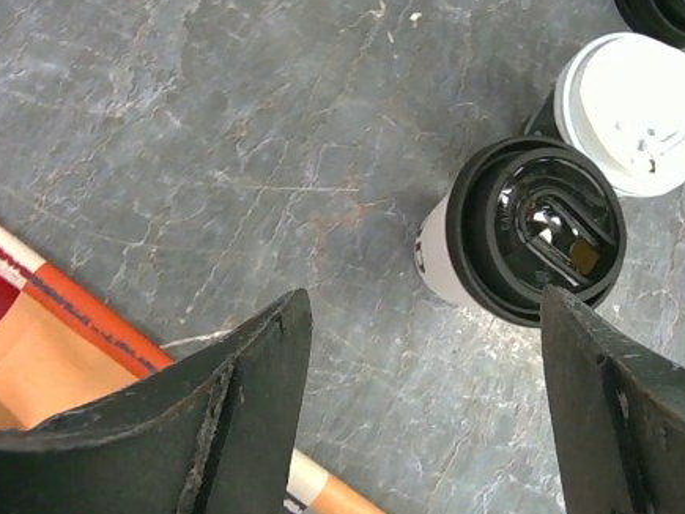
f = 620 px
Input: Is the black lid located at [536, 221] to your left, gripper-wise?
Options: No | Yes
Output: No
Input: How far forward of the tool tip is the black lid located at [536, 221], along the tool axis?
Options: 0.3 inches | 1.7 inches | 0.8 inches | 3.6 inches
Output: 3.6 inches
